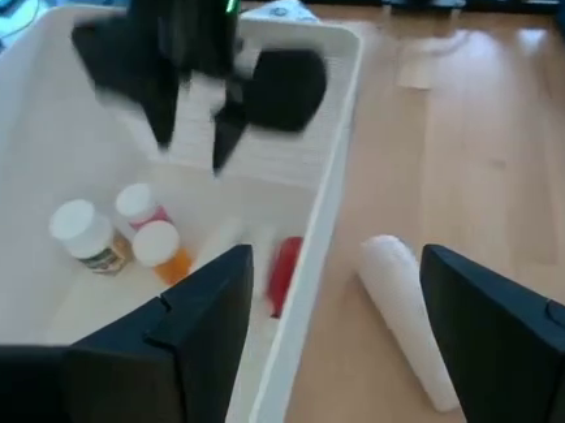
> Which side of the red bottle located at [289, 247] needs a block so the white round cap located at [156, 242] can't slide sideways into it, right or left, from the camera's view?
left
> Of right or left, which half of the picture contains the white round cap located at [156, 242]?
left
